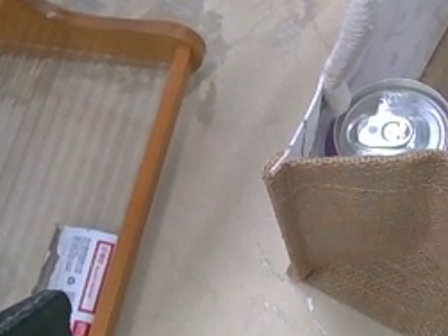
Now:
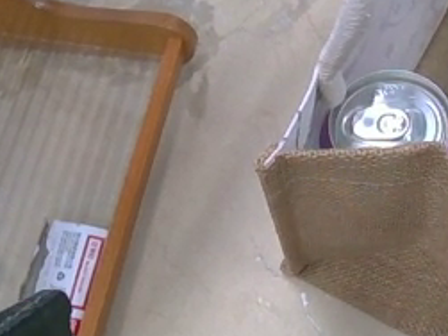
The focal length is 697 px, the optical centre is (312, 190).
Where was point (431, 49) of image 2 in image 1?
[435, 57]
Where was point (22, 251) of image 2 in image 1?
[33, 255]
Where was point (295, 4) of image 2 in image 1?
[301, 13]
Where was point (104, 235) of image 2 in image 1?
[113, 240]
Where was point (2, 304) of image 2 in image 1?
[6, 305]
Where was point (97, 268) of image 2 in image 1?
[106, 273]
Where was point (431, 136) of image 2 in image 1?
[434, 144]
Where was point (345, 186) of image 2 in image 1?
[349, 193]
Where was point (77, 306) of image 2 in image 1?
[87, 310]
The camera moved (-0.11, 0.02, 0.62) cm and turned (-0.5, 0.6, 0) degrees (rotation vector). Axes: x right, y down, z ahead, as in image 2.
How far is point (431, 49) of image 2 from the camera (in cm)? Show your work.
Same point in image 1: (435, 57)
Lens distortion: small
Without the rotation = (435, 57) rotated by (0.5, -0.6, 0) degrees = (428, 51)
Parallax in x = 428 - 431 = -3 px, too small to triangulate
Depth ≈ 44.4 cm
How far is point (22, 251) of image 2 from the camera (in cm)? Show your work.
Same point in image 1: (33, 255)
Lens distortion: small
Without the rotation = (33, 255) rotated by (0.5, -0.6, 0) degrees = (25, 249)
Parallax in x = 25 - 22 = 3 px, too small to triangulate
Depth ≈ 42.5 cm
